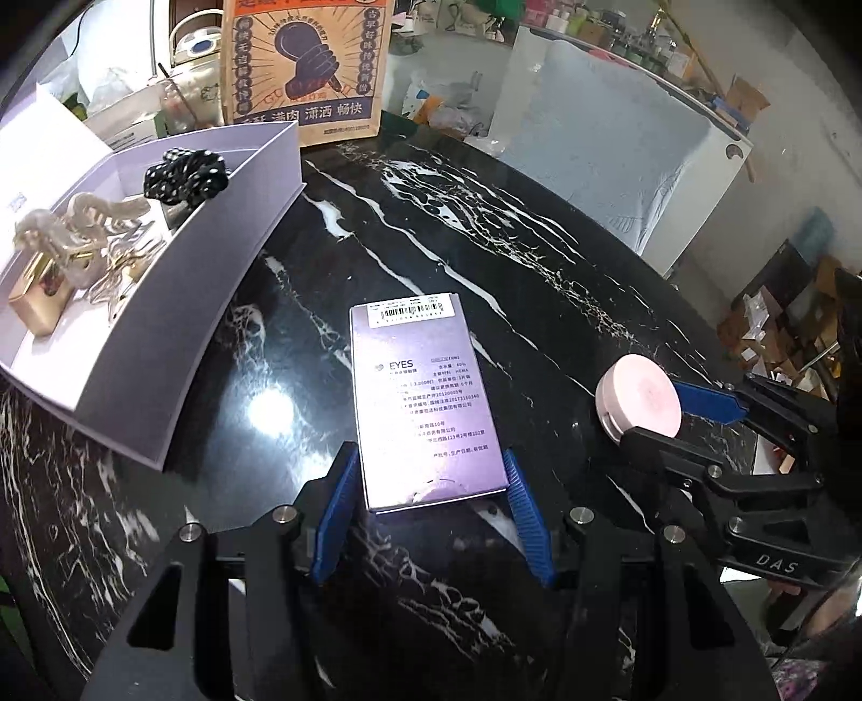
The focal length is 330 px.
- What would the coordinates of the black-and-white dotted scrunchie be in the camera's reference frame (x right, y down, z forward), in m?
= (-0.112, -0.088, 0.105)
